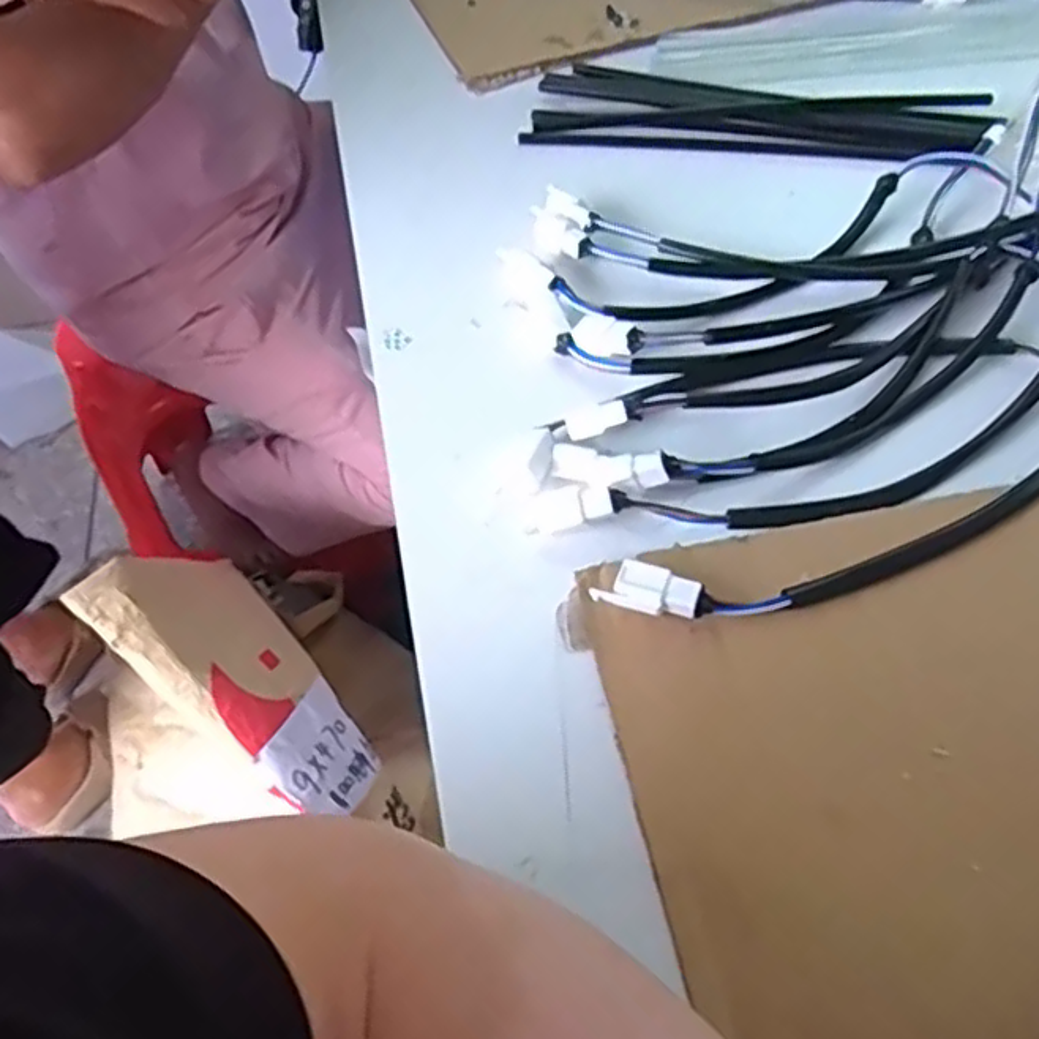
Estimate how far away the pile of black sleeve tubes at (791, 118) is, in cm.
53.8
